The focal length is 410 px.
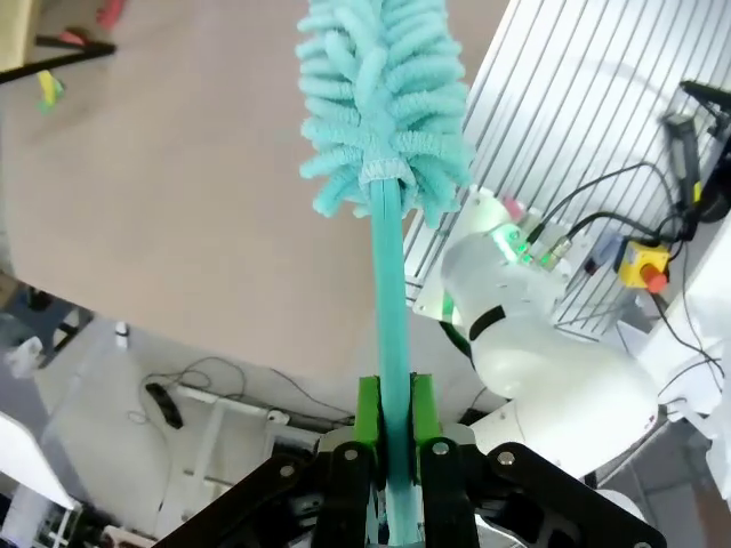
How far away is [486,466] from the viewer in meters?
0.10

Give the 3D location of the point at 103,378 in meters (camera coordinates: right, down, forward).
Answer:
(-1.510, 0.551, 1.969)

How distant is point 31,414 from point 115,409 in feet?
3.68

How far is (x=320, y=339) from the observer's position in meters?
0.58

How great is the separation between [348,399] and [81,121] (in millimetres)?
1756

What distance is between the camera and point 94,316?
1.71 m

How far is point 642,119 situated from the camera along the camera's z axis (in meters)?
0.52

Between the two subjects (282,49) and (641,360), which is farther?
(641,360)

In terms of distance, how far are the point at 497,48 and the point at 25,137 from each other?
26.00 inches

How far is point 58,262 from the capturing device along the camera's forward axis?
1.668ft

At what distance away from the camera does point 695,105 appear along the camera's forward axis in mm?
492

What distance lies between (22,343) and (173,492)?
1.95 metres

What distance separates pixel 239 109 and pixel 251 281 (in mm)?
222

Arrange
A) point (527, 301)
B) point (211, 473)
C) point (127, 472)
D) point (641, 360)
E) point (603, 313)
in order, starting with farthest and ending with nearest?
point (127, 472) > point (211, 473) > point (603, 313) > point (641, 360) > point (527, 301)

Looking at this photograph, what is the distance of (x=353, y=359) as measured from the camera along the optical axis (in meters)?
0.60

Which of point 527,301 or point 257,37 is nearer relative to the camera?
point 257,37

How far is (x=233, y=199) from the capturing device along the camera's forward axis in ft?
1.52

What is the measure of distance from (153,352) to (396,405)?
6.653ft

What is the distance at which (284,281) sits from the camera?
20.69 inches

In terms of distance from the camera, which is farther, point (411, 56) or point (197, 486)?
point (197, 486)

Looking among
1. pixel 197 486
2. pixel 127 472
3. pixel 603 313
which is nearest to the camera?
pixel 603 313

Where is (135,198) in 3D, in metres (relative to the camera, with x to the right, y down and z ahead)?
(-0.295, -0.104, 0.457)

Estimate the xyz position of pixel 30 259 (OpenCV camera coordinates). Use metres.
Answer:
(-0.545, -0.035, 0.505)
